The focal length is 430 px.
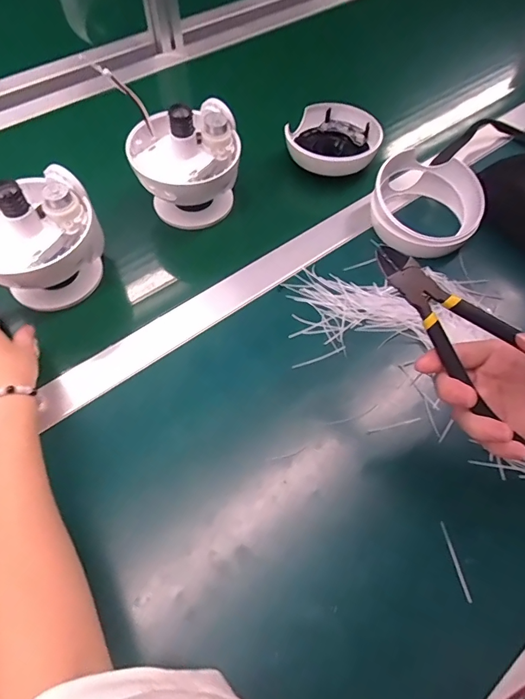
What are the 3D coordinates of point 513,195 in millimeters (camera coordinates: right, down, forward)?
(274, -169, 469)

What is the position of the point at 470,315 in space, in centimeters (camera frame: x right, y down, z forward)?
(13.2, -2.1, 27.2)

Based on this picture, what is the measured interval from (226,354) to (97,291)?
18.8cm

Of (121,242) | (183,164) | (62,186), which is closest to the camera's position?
(62,186)

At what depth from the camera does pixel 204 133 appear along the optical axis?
1.475ft

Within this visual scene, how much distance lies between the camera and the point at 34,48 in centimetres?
97.6

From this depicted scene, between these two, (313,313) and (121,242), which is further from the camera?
(121,242)

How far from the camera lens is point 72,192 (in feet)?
1.30

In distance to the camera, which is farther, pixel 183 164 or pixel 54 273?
pixel 183 164

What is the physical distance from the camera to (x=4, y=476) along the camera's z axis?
0.910 ft

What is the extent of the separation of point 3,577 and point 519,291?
51.3 centimetres

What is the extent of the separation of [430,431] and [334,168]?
32.6 cm

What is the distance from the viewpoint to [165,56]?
2.271 feet

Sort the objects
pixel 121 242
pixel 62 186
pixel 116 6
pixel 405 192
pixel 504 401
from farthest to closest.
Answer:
1. pixel 116 6
2. pixel 121 242
3. pixel 405 192
4. pixel 62 186
5. pixel 504 401

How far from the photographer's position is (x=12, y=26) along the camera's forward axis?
0.94 meters

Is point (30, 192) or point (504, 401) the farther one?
point (30, 192)

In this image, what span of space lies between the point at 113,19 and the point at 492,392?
3.864 ft

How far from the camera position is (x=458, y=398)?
264 millimetres

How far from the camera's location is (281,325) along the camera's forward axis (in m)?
0.42

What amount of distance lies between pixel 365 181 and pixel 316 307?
242mm

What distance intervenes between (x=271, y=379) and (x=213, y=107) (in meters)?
0.30

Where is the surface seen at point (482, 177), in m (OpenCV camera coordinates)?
(0.244, -0.191, 0.477)

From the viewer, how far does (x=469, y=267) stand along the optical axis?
0.48 metres
